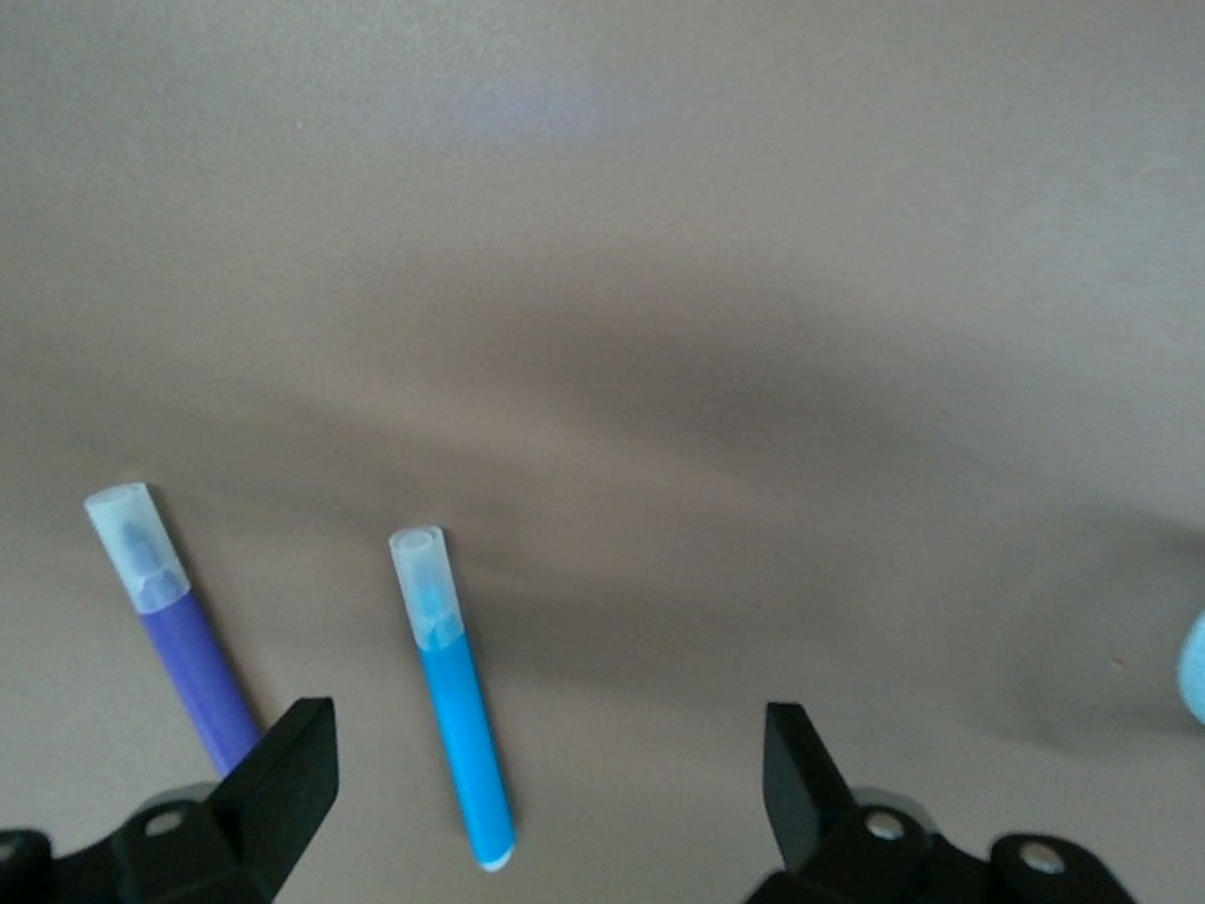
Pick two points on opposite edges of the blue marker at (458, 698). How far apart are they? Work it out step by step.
Actual span ≈ 1.5 cm
Opposite edges: (434, 704), (480, 693)
Span in the image = √((480 - 434)² + (704 - 693)²) = 47 px
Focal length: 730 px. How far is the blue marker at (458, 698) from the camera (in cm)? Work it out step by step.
Distance = focal length · actual span / span in the image = 730 · 1.5 / 47 = 23.3 cm
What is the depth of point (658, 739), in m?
0.251
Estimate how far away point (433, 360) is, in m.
0.198
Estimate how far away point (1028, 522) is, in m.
0.223
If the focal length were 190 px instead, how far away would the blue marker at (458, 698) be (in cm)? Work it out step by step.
Distance = focal length · actual span / span in the image = 190 · 1.5 / 47 = 6.1 cm
